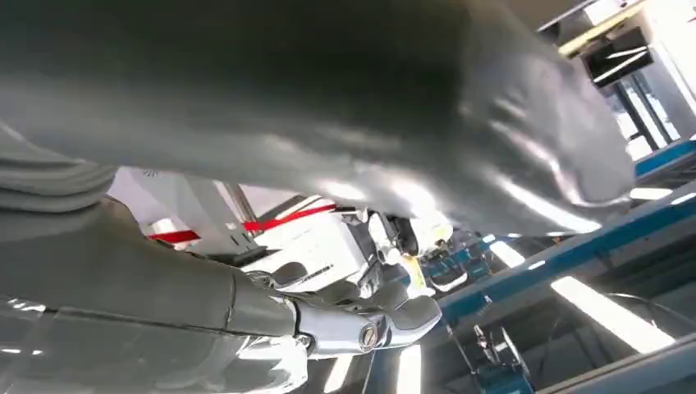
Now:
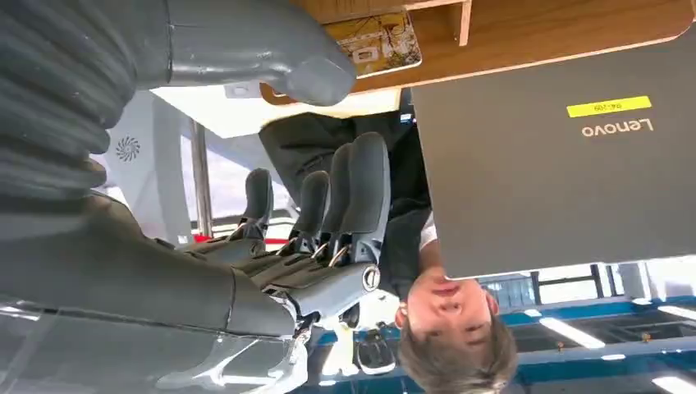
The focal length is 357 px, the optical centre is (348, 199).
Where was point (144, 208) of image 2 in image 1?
[187, 209]
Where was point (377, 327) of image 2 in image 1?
[437, 246]
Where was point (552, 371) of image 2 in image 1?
[625, 234]
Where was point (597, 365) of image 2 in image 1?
[670, 211]
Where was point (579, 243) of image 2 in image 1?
out of view
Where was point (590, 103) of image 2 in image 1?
out of view
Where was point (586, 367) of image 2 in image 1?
[660, 216]
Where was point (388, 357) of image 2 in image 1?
[458, 270]
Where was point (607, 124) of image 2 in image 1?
out of view
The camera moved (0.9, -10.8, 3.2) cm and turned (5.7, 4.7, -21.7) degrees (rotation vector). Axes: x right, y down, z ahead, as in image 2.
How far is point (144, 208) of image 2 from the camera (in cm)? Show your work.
In image 1: (187, 209)
Lens distortion: small
Corrected for the turn = (187, 209) rotated by (-5.7, -4.7, 21.7) degrees = (153, 176)
Parallax in y = 176 - 208 = -32 px
Pixels from centre = 176 - 199 = -23 px
Depth = (focal length × move down - pixels from centre × move ahead) / parallax = (357 × (-10.8) - (-23) × 3.2) / (-32) = (-3855.6 - (-73.6)) / (-32) = -3782 / (-32) = 118.2 cm
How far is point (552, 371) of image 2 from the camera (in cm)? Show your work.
In image 1: (625, 234)
Lens distortion: small
Corrected for the turn = (625, 234) rotated by (-5.7, -4.7, 21.7) degrees = (551, 359)
Parallax in y = 359 - 371 = -12 px
Pixels from centre = 359 - 199 = 160 px
Depth = (focal length × move down - pixels from centre × move ahead) / parallax = (357 × (-10.8) - 160 × 3.2) / (-12) = (-3855.6 - 512) / (-12) = -4367.6 / (-12) = 364.0 cm
